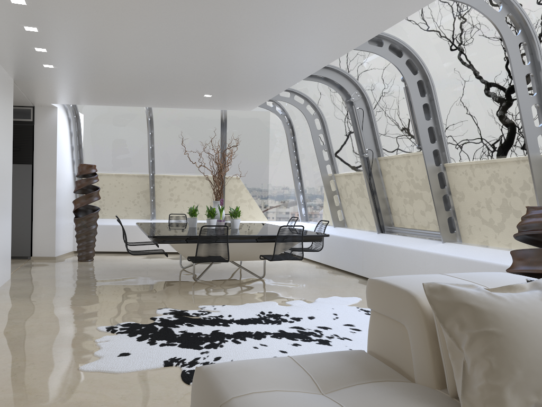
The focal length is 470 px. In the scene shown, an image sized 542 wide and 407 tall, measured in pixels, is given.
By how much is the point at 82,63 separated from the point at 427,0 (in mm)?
4219

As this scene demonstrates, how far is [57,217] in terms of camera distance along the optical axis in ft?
29.7

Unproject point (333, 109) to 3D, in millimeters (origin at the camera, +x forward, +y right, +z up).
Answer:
(8296, 1109, 1651)

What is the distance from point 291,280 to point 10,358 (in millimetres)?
4337

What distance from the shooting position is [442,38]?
526 centimetres

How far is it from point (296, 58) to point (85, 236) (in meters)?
5.43

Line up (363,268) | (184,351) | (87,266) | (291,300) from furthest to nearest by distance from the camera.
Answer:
(87,266), (363,268), (291,300), (184,351)

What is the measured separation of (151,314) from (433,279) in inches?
134

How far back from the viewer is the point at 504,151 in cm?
510

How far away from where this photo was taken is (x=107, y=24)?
4555 mm

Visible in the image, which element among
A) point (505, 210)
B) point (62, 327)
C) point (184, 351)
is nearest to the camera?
point (184, 351)

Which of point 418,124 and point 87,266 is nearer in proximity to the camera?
point 418,124

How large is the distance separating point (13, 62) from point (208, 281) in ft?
12.8

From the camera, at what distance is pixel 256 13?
4.21 meters

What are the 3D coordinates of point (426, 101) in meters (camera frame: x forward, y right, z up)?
(5.90, 1.96, 1.28)

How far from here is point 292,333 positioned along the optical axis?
170 inches

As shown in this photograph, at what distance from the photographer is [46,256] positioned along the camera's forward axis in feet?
29.3

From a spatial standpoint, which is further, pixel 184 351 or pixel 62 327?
pixel 62 327

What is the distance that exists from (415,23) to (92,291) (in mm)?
5083

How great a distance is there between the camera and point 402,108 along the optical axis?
655cm

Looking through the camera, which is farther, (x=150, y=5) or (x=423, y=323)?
(x=150, y=5)

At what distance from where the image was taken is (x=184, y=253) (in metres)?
6.46

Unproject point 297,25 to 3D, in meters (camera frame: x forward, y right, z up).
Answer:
(4.47, 0.25, 1.70)
